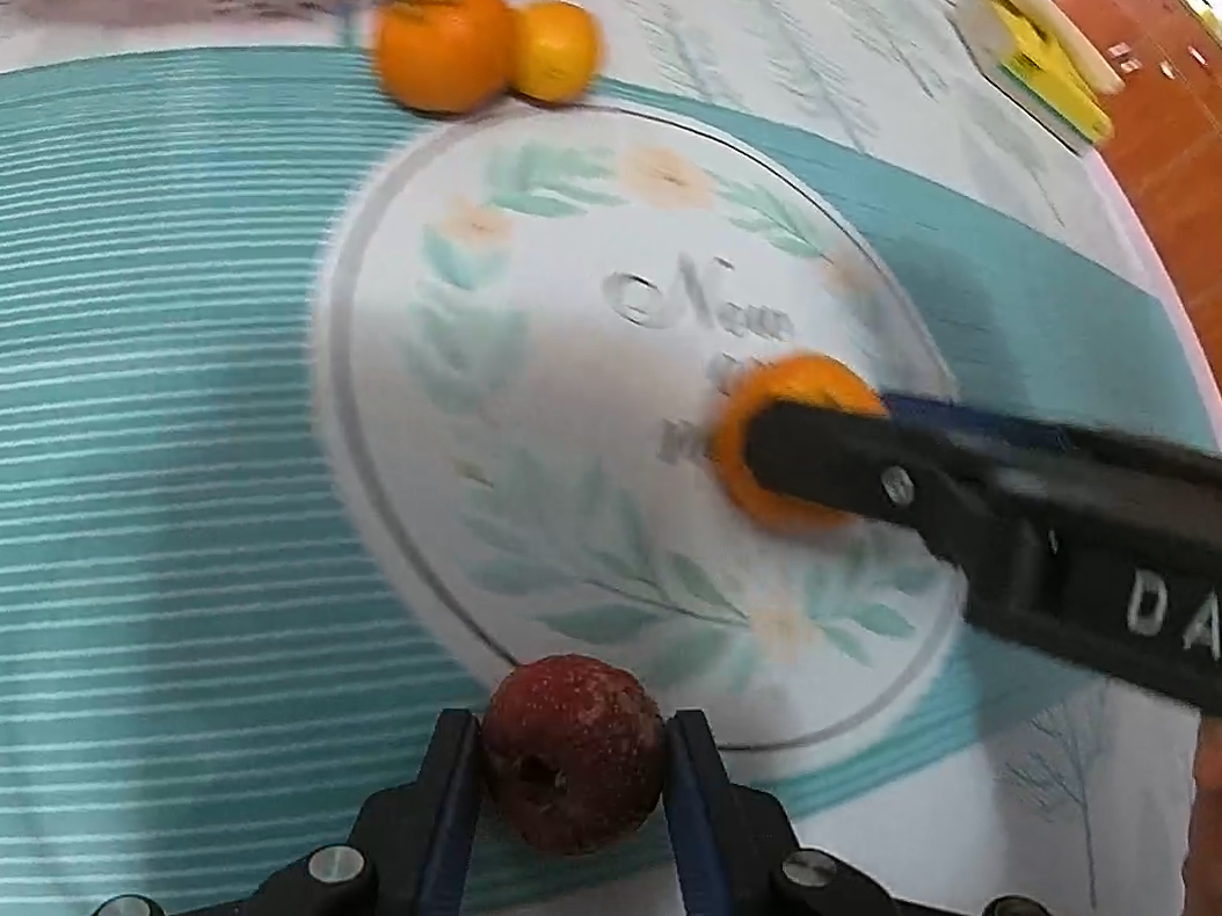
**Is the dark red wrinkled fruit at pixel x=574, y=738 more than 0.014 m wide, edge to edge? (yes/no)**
yes

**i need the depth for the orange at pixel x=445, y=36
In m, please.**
approximately 0.147 m

